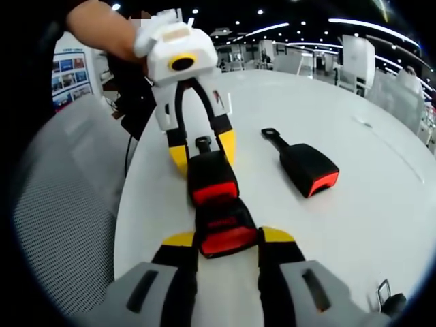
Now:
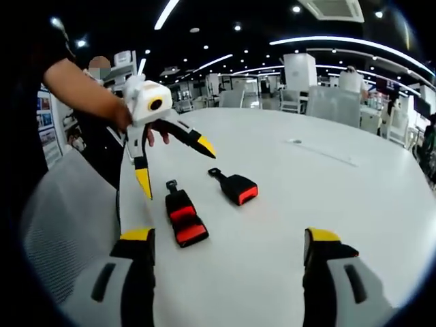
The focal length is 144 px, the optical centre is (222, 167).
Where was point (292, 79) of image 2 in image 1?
[350, 62]
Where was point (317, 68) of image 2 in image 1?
[376, 59]
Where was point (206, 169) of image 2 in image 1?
[259, 128]
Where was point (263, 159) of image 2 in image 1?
[334, 134]
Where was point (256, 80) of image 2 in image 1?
[312, 55]
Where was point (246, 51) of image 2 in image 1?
[303, 23]
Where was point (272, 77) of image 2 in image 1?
[329, 55]
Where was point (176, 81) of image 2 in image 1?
[228, 43]
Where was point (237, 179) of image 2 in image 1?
[308, 152]
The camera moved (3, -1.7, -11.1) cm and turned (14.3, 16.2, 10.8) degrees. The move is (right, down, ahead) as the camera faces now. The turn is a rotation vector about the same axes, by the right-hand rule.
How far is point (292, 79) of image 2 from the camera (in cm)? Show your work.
In image 1: (350, 62)
Lens distortion: too large to triangulate
Depth ≈ 387.0 cm
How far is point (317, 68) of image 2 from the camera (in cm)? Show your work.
In image 1: (376, 59)
Lens distortion: too large to triangulate
Depth ≈ 399.5 cm
